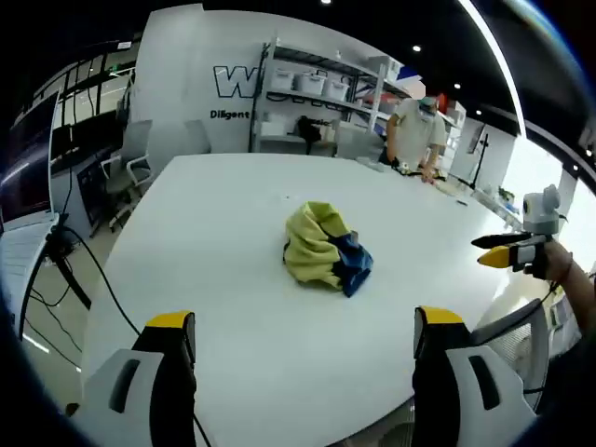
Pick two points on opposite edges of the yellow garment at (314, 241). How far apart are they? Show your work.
Real span ≈ 14.2 cm
Endpoints: (310, 279), (320, 202)
Apparent span = √((320 - 310)² + (279 - 202)²) = 78 px
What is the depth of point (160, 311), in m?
0.222
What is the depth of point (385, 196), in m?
0.801
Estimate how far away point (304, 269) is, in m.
0.333
